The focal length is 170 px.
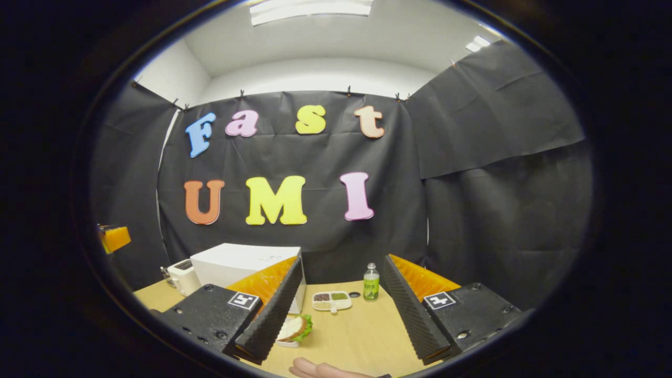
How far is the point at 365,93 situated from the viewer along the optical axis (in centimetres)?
108.5

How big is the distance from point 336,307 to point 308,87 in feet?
5.032

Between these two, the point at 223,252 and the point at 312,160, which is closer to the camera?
the point at 223,252

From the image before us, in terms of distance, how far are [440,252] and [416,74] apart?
181.3cm

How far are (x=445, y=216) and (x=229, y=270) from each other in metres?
1.066

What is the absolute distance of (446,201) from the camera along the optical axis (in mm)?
800

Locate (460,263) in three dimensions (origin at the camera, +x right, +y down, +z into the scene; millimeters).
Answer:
(653, 429, 633)

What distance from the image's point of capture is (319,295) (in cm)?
62.9

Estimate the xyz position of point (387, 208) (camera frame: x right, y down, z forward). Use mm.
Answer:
(299, 106, 966)

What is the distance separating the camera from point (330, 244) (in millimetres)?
890

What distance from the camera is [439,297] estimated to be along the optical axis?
2.39 inches

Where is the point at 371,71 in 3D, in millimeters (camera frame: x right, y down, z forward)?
(318, -1274, 1139)

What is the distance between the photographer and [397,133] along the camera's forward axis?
1.035 metres

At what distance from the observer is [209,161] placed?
2.771 ft

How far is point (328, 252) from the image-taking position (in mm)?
883

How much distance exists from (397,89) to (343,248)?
4.829 ft

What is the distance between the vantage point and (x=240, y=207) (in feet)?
2.874

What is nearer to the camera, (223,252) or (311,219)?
(223,252)

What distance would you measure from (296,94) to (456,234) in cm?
143.1

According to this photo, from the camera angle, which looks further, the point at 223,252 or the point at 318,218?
the point at 318,218

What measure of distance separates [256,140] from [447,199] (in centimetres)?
119.9
